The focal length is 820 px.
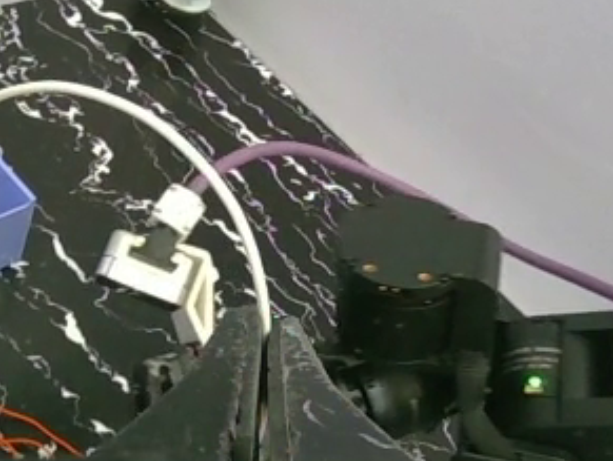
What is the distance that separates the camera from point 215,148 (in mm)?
795

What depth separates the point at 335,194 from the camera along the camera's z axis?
0.821 m

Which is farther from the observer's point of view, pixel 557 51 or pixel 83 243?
pixel 557 51

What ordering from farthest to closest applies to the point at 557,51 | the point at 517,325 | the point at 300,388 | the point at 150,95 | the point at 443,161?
the point at 443,161 > the point at 150,95 > the point at 557,51 > the point at 517,325 > the point at 300,388

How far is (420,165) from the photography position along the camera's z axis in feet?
2.932

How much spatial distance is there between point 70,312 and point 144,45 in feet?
1.157

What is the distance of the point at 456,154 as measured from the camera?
861mm

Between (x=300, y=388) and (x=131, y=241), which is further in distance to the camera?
(x=131, y=241)

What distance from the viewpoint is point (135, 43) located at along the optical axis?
0.849 metres

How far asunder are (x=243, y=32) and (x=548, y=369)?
67.0 centimetres

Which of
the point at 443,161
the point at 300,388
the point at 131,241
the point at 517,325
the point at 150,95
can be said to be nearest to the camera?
the point at 300,388

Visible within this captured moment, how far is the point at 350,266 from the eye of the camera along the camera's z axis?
33.0 centimetres

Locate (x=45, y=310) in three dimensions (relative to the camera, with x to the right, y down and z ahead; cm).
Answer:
(-19.5, 6.0, 60.6)

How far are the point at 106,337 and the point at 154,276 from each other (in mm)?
274

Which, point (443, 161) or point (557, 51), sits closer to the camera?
point (557, 51)

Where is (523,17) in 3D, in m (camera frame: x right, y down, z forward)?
(0.200, -0.197, 0.764)

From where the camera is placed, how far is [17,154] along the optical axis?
69.2cm

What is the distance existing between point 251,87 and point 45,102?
0.229 metres

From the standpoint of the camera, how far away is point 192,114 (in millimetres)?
813

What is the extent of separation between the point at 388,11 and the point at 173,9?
244 millimetres

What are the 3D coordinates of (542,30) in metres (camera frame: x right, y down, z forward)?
(0.215, -0.183, 0.757)

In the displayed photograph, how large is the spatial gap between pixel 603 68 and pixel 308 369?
69.3 centimetres

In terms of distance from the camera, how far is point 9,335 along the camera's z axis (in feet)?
1.904
